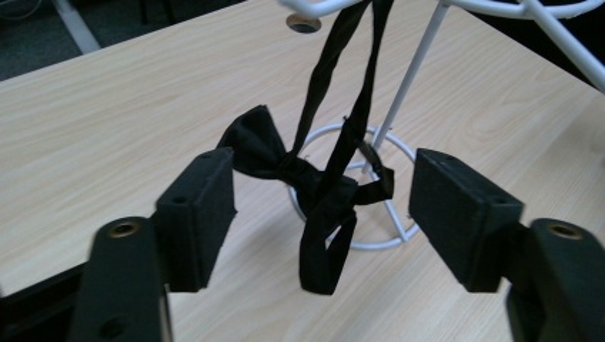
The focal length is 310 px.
Q1. Point <80, 50> further away than point <405, 201>? True or false?
A1. True

Q2. Calculate the distance from point <80, 50> to point <296, 268>. Use millimeters. Roughly is fine.
A2. 1390

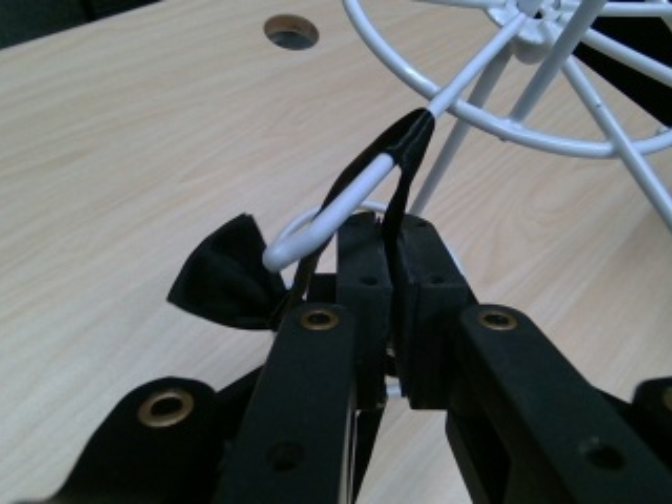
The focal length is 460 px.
Q3. Point <668, 286> further away than point <433, 318>? True or false?
A3. True

Q4. Calculate the distance from point <589, 360> to point <565, 376>. Use millimeters. Roughly is fine.
A4. 287

